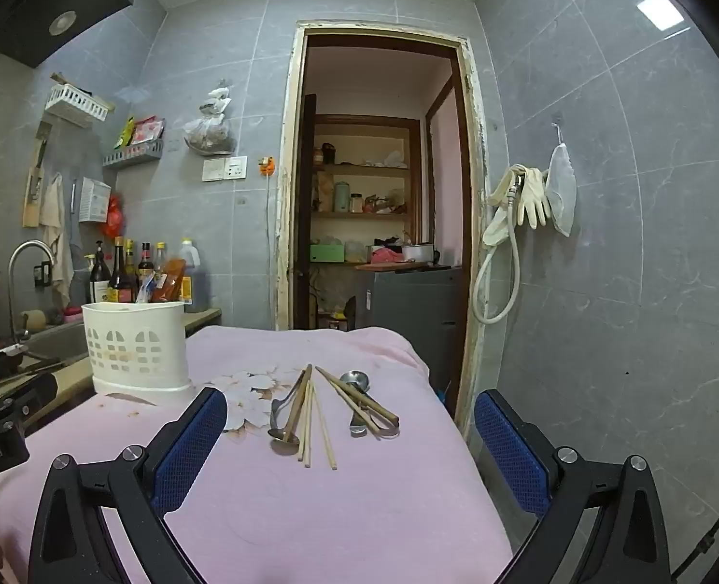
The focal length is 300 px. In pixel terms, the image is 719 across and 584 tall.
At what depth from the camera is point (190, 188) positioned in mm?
917

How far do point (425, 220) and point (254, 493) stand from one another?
2.18 m

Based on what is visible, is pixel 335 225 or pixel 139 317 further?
pixel 335 225

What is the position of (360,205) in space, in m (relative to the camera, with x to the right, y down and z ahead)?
(0.011, -0.675, 2.266)

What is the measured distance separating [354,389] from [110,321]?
337 millimetres

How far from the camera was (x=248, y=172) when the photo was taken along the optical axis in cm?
93.4

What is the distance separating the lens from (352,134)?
223.6 centimetres

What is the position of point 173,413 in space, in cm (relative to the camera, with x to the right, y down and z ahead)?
(-22.7, 14.7, 28.9)

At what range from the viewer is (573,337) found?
2.163 ft

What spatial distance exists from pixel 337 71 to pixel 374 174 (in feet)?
3.00

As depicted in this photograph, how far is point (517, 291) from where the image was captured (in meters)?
0.92

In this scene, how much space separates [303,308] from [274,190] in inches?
34.09

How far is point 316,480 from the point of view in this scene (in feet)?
0.71

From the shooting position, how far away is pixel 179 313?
32.4 centimetres

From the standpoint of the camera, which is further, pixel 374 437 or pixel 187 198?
pixel 187 198

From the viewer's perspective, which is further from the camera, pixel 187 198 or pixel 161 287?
pixel 187 198

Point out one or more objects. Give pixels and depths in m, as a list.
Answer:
- white basket [135, 351]: 0.291 m
- spoon [283, 428]: 0.287 m
- pink cloth [341, 522]: 0.168 m

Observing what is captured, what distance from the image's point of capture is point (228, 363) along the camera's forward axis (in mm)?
469
